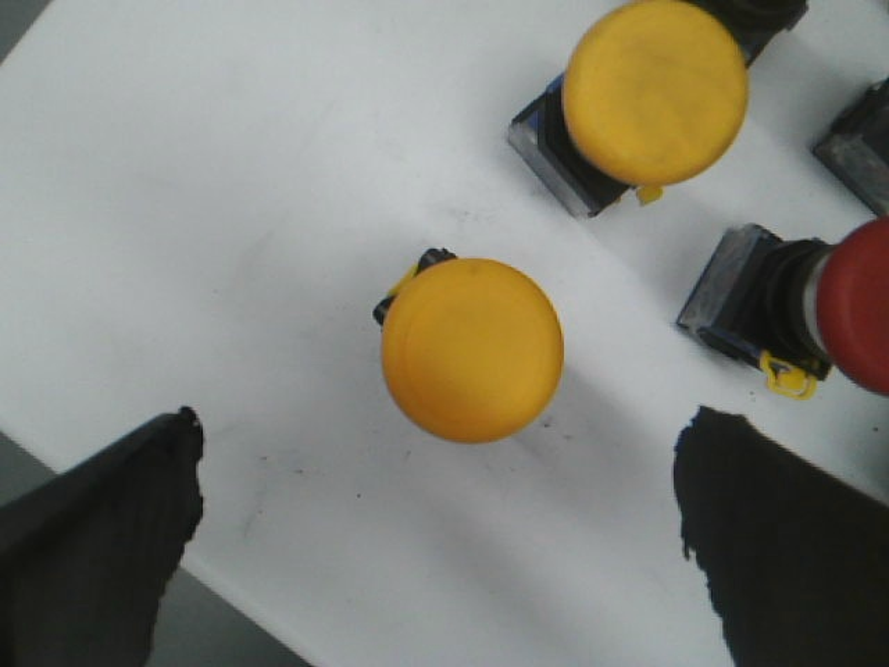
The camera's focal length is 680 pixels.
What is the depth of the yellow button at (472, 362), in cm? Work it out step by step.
Real size ≈ 3.8 cm
Edge pixels: (472, 259), (472, 442)
Size in pixels = 442 − 259 = 183 px
Distance from the camera = focal length × real size ÷ size in pixels = 680 × 3.8 ÷ 183 = 14.1 cm
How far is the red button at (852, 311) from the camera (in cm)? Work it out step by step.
Real size ≈ 3.1 cm
Edge pixels: (852, 232), (852, 380)
Size in pixels = 380 − 232 = 148 px
Distance from the camera = focal length × real size ÷ size in pixels = 680 × 3.1 ÷ 148 = 14.2 cm
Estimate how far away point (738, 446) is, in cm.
9.3
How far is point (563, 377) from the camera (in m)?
0.22
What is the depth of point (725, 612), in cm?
9.2
